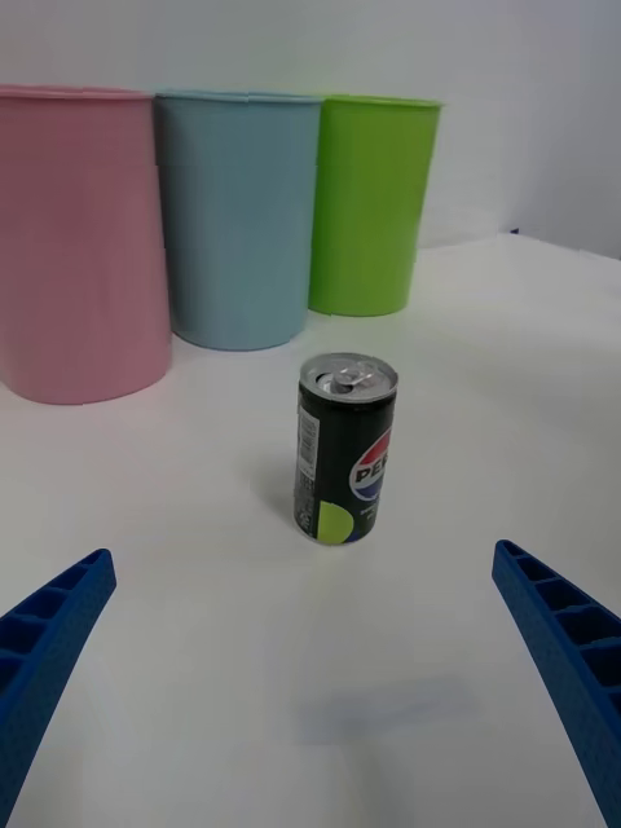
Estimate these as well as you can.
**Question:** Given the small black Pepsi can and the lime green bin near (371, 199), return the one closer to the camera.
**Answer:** small black Pepsi can

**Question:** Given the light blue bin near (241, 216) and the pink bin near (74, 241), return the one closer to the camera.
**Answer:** pink bin

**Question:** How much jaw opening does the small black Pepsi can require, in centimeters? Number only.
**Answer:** 5.1

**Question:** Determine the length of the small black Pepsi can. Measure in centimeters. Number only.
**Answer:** 11.6

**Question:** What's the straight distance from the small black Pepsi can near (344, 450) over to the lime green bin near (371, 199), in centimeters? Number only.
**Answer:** 36.6

